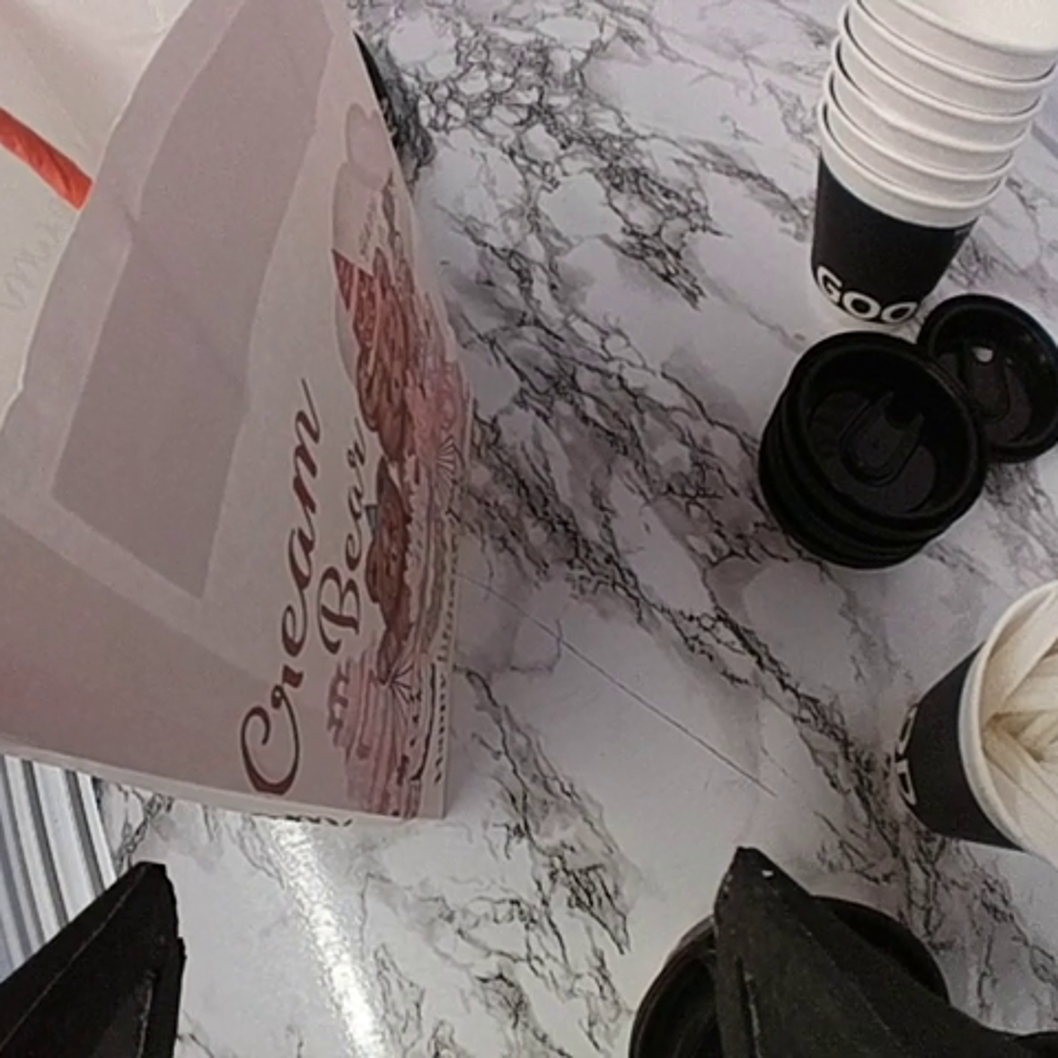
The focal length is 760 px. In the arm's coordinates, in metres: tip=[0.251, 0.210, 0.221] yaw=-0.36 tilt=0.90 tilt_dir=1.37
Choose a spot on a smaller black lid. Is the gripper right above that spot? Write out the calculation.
Smaller black lid: pixel (979, 340)
Where the gripper would land: (551, 866)
Offset right in the picture ~ 0.245 m
Offset up in the picture ~ 0.224 m
Picture right, in the arm's axes = (cos(yaw), sin(yaw)) = (cos(-0.36), sin(-0.36)) = (0.936, -0.352)
Picture up, in the arm's axes = (-sin(yaw), cos(yaw)) = (0.352, 0.936)
Move = offset right * picture right + offset up * picture up = 0.245 * (0.936, -0.352) + 0.224 * (0.352, 0.936) = (0.308, 0.123) m
Goal = tip + move = (0.251, 0.210) + (0.308, 0.123) = (0.559, 0.333) m
Length of the move = sqrt(0.308**2 + 0.123**2) = 0.332 m
Lined up (within 0.02 m)? 0.332 >= 0.02, so no
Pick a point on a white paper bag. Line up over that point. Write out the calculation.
White paper bag: pixel (109, 468)
Where the gripper would land: (551, 866)
Offset right in the picture ~ -0.035 m
Offset up in the picture ~ 0.052 m
Picture right, in the arm's axes = (cos(yaw), sin(yaw)) = (cos(-0.36), sin(-0.36)) = (0.936, -0.352)
Picture up, in the arm's axes = (-sin(yaw), cos(yaw)) = (0.352, 0.936)
Move = offset right * picture right + offset up * picture up = -0.035 * (0.936, -0.352) + 0.052 * (0.352, 0.936) = (-0.014, 0.061) m
Goal = tip + move = (0.251, 0.210) + (-0.014, 0.061) = (0.237, 0.271) m
Length of the move = sqrt((-0.014)**2 + 0.061**2) = 0.063 m
Lined up already (within 0.02 m)? 0.063 >= 0.02, so no
